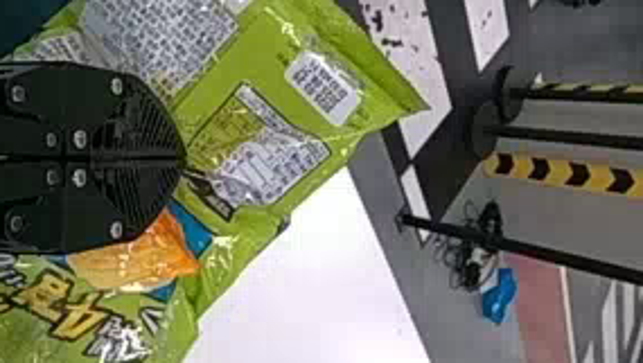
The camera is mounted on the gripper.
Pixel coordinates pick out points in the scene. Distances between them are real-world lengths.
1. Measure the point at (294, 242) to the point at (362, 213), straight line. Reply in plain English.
Between the point at (294, 242) and the point at (362, 213), the distance is 13.0 cm.
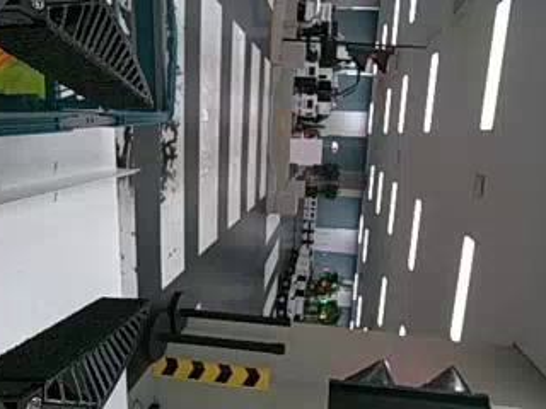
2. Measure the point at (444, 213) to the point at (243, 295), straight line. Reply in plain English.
Between the point at (444, 213) and the point at (243, 295), the distance is 297.8 cm.
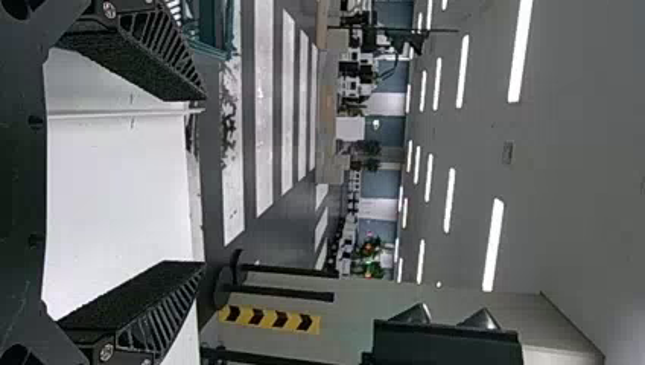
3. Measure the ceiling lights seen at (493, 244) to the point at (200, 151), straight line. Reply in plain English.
Between the ceiling lights seen at (493, 244) and the point at (200, 151), the distance is 359.5 cm.
